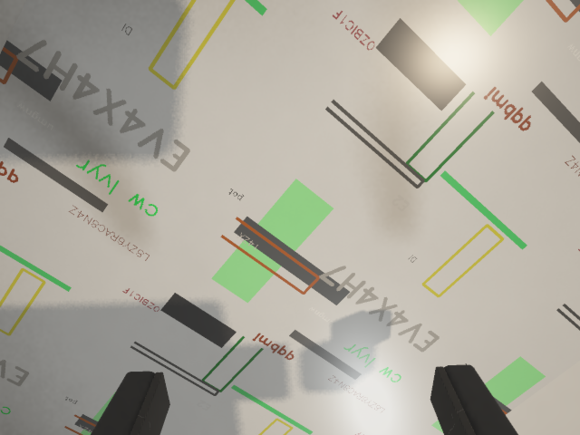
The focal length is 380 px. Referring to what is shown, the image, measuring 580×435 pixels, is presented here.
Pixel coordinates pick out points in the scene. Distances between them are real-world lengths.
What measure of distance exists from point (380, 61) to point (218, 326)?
100 mm

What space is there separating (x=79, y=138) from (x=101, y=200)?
1.9 centimetres

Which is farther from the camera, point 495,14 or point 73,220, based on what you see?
point 73,220

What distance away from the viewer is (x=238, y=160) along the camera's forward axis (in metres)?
0.113

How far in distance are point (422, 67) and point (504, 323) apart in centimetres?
9.4

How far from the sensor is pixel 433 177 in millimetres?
115

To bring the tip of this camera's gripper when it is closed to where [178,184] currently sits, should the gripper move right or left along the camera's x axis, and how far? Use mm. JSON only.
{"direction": "left", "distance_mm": 36}

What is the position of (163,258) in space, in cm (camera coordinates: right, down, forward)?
(-4.1, 1.4, 12.4)

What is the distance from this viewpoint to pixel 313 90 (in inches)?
4.15

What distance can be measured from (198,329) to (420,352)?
81mm

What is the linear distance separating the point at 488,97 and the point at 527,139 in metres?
0.018

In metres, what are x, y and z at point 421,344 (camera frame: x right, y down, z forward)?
(0.048, 0.046, 0.138)

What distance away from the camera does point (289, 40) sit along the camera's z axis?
0.101 metres

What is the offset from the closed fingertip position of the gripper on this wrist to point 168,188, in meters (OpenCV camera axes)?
(-0.040, -0.055, 0.012)

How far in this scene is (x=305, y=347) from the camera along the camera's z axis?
0.138 meters

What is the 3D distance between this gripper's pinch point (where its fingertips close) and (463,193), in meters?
0.075

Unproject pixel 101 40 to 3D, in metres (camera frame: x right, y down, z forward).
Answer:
(-0.050, -0.047, 0.101)

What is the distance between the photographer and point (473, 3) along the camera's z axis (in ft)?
0.321

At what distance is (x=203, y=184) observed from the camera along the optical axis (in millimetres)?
115

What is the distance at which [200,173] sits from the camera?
114 millimetres

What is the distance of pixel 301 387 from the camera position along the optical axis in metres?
0.145

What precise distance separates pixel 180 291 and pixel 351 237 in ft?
0.197
